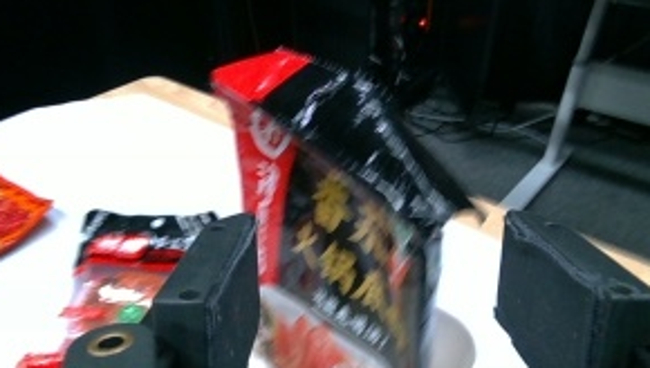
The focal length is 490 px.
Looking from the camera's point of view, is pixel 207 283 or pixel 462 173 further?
pixel 462 173

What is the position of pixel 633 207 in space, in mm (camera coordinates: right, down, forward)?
(1007, 77, 1554)

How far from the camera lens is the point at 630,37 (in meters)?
1.639

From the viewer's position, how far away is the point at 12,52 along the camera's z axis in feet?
4.083

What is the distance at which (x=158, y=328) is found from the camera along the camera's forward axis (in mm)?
68

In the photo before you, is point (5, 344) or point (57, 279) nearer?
point (5, 344)

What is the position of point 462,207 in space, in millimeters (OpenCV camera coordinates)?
(36, 6, 127)

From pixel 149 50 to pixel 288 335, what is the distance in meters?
1.451

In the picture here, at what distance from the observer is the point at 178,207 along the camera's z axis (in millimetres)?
457

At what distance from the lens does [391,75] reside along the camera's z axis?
194.8 cm

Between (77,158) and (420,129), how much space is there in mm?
1608

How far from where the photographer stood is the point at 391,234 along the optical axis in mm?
163

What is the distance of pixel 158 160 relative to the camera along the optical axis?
52.3 cm

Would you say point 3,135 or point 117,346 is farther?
point 3,135

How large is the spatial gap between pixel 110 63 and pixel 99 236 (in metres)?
1.198

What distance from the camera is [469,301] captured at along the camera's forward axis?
1.182ft

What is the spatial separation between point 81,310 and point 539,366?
316mm

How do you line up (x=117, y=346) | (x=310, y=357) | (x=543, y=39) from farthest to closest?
(x=543, y=39) → (x=310, y=357) → (x=117, y=346)

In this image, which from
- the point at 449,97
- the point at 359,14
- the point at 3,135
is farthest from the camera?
the point at 449,97

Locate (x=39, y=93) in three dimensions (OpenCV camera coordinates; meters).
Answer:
(-0.759, -0.240, 1.325)

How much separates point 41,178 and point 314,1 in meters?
1.305

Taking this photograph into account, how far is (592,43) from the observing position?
1.455m

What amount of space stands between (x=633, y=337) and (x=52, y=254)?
0.433 meters
